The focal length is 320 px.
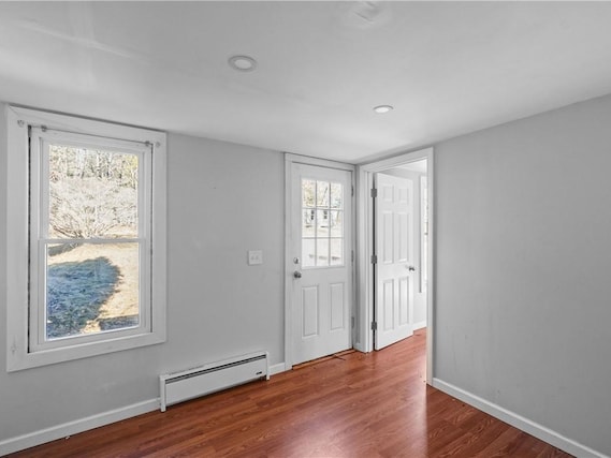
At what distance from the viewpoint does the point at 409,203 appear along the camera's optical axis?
165 inches

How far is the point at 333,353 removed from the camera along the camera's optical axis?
12.0 ft

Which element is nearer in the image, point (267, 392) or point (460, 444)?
point (460, 444)

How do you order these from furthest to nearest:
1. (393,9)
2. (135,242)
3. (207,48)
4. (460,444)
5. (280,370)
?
1. (280,370)
2. (135,242)
3. (460,444)
4. (207,48)
5. (393,9)

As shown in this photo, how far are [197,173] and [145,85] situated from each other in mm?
994

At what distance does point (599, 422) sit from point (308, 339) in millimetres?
2323

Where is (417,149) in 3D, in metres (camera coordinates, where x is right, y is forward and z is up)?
(1.07, 3.06, 0.76)

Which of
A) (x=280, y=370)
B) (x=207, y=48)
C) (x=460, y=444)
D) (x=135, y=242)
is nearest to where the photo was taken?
(x=207, y=48)

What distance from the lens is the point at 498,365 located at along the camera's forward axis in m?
2.40

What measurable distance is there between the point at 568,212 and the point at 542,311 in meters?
0.68

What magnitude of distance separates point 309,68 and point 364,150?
1667mm

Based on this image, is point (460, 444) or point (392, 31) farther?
point (460, 444)

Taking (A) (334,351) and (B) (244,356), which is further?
(A) (334,351)

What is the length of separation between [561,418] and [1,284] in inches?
144

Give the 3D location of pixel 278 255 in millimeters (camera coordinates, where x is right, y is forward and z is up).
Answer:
(-268, 3245, -270)

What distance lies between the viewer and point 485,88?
5.98 feet

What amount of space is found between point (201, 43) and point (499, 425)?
303 cm

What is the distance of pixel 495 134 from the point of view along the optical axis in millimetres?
2413

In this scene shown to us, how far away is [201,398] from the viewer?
8.93 feet

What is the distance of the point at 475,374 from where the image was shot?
101 inches

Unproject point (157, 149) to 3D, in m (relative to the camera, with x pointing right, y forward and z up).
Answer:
(-1.18, 2.58, 0.63)

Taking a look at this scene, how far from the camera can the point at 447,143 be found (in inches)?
109

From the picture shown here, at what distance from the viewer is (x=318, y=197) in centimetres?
355
